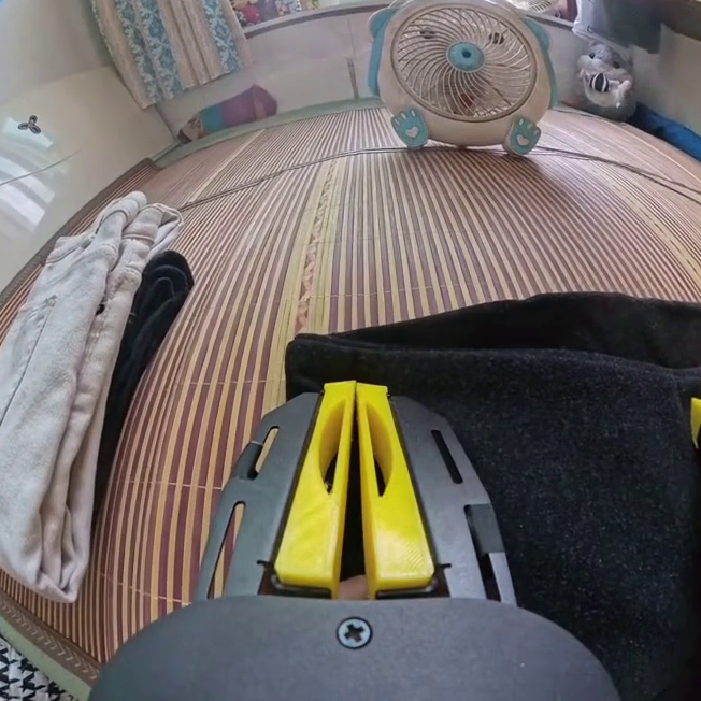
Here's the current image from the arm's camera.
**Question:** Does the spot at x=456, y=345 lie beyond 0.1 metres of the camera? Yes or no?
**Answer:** yes

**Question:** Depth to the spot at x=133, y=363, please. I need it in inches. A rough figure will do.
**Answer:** 10 inches

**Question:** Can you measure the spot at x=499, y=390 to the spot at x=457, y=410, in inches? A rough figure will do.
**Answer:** 1 inch

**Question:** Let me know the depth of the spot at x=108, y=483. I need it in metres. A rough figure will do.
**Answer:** 0.19 metres

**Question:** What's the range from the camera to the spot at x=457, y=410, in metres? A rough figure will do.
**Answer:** 0.16 metres

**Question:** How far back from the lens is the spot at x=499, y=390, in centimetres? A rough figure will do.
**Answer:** 16 centimetres

